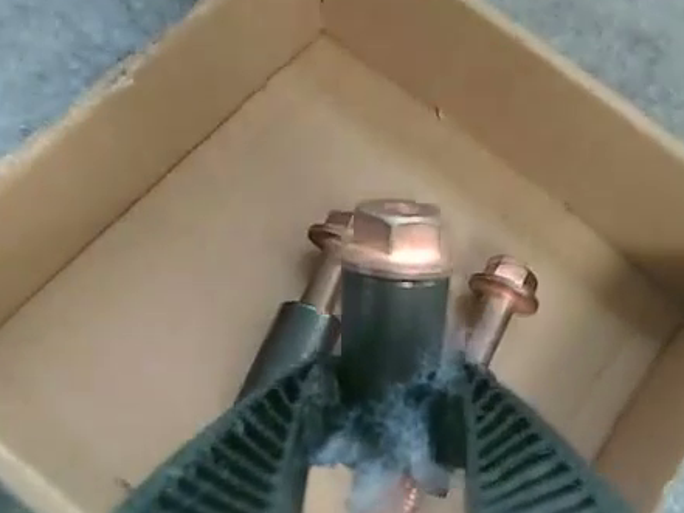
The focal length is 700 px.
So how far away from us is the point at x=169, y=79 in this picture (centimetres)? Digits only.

18.4

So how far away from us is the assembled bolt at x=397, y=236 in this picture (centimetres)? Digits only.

10.8

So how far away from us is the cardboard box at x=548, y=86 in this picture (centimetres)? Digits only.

18.1

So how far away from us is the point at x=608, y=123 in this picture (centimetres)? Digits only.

17.5

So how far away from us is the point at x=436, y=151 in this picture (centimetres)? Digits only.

22.1

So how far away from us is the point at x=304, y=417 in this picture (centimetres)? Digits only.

11.1

